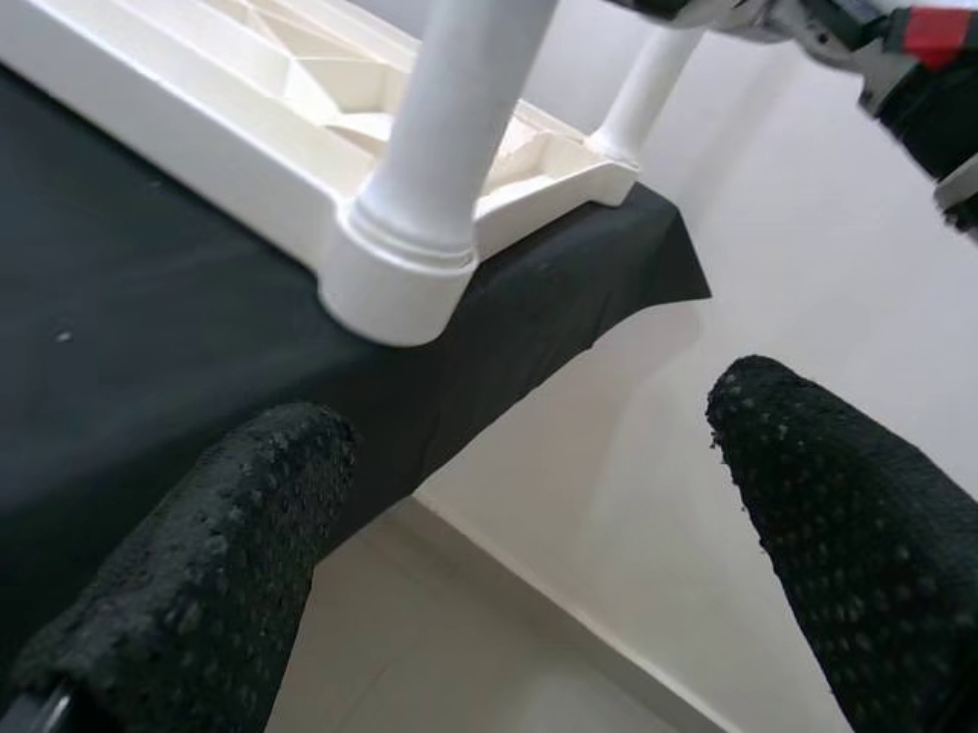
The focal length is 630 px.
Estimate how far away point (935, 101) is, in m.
0.236
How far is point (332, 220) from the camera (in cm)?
25.3
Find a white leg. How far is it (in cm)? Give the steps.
Position in the image: (619, 138)
Edges: (627, 78), (667, 98)
Size in the image = √((667 - 627)² + (98 - 78)²) = 45 px
Actual size ≈ 3.7 cm
Distance from the camera = focal length × actual size / size in the image = 630 × 3.7 / 45 = 51.8 cm
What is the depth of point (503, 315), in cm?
35.9
